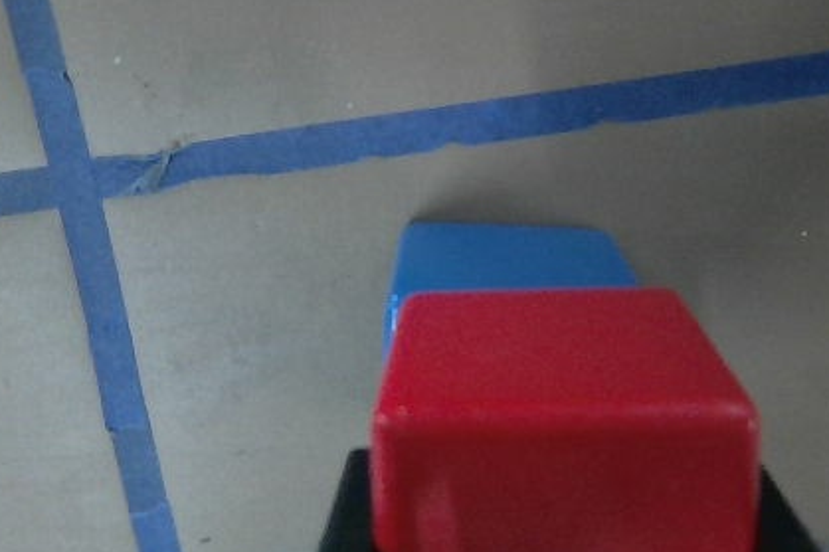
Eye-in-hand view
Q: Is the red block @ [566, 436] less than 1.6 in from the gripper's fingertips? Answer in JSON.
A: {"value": false}
